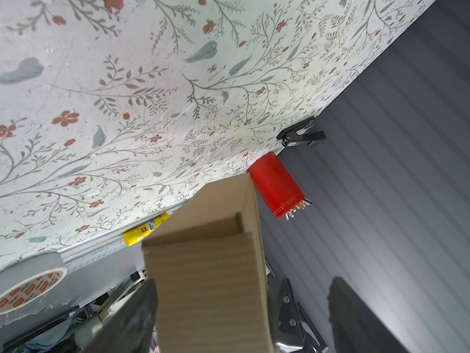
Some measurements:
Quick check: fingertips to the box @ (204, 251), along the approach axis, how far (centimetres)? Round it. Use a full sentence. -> Projected onto the approach axis, the distance from the fingertips to the box @ (204, 251) comes to 2 cm.
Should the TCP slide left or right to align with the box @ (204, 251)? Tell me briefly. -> The box @ (204, 251) is positioned to the gripper's left.
